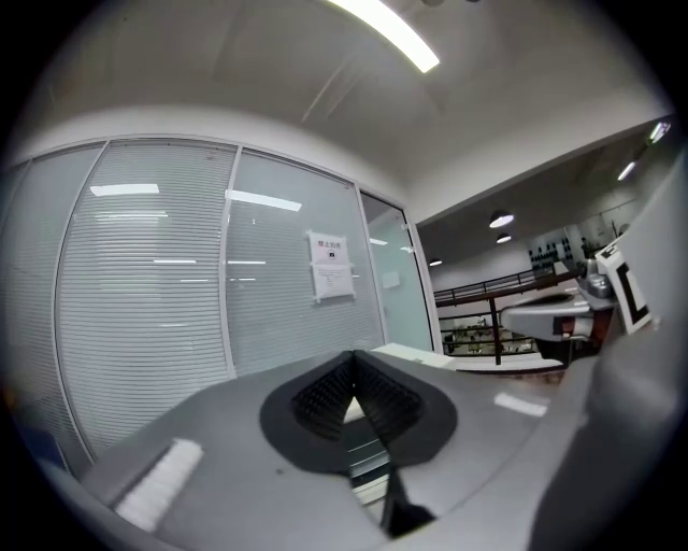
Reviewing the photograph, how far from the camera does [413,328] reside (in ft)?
5.454

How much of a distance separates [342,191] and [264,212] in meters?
0.769

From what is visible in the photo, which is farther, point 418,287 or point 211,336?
point 418,287

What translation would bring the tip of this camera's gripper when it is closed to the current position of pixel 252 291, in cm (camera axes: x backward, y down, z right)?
(-66.8, 4.1, -49.5)

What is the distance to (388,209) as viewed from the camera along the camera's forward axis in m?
1.916

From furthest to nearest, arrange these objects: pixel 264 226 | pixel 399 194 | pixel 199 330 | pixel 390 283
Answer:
pixel 399 194 > pixel 390 283 > pixel 264 226 > pixel 199 330

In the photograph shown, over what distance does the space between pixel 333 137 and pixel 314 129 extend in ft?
0.847

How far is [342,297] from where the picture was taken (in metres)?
1.112

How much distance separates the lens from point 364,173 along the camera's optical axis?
5.585 ft

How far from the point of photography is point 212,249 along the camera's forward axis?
2.259ft

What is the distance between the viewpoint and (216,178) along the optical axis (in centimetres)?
75.3

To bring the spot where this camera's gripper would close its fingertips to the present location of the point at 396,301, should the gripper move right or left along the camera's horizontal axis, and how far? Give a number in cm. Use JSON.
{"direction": "right", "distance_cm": 50.0}

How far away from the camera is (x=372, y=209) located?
1.680 metres

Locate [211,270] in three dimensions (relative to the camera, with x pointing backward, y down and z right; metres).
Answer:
(-0.668, -0.012, -0.661)

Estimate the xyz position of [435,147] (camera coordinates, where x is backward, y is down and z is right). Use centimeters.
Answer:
(-175.1, -175.2, 127.1)

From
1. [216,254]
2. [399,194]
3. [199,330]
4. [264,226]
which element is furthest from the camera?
[399,194]

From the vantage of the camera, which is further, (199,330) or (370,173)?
(370,173)

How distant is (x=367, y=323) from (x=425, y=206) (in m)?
1.789

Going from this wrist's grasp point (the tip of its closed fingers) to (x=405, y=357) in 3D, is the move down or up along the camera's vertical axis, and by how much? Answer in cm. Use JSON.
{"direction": "down", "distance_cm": 16.6}

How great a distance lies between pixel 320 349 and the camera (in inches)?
36.35

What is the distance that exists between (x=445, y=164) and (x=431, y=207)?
0.630m

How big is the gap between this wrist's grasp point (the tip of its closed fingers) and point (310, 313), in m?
0.882

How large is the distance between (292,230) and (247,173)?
513 millimetres

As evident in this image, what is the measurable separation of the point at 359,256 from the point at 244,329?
37.69 inches

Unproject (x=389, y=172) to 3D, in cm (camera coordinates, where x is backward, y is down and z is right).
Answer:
(-210.1, -146.9, 65.3)

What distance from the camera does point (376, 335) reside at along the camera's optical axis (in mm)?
1214

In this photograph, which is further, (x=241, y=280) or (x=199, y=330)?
(x=241, y=280)
